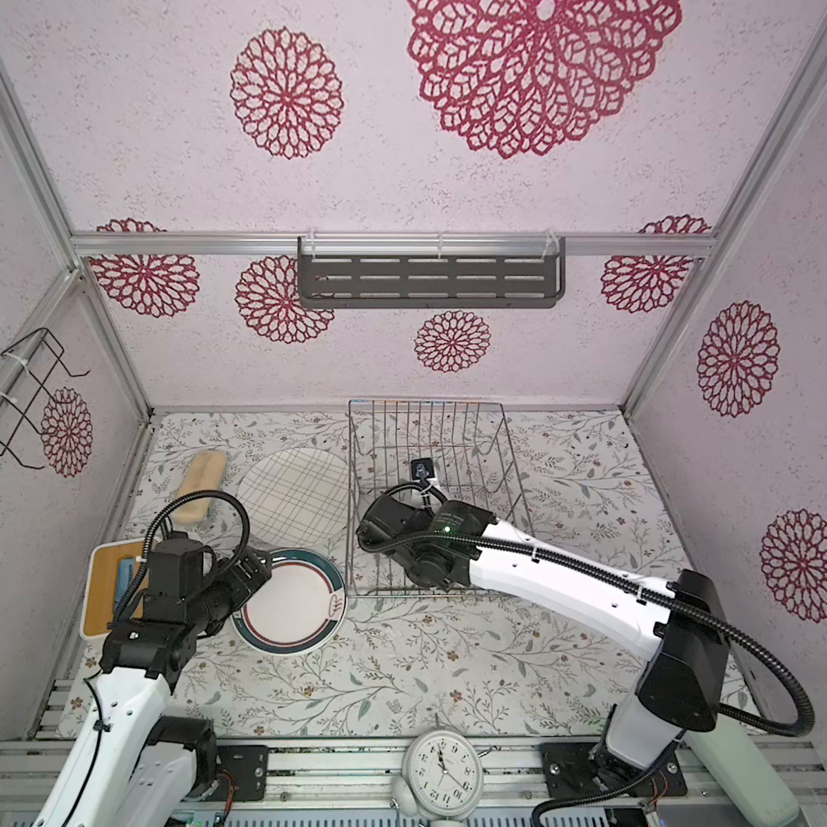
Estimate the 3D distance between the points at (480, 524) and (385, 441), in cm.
61.1
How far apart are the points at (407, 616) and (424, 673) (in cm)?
10.1
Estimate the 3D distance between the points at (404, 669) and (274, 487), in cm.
45.1
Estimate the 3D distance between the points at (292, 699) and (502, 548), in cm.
50.0
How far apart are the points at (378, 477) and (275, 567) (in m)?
0.293
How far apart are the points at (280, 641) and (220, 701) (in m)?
0.130
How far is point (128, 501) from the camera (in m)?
1.087
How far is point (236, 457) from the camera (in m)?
1.144
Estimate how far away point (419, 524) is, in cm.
60.5
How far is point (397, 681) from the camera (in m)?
0.845
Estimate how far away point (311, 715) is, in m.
0.813
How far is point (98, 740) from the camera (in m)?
0.472
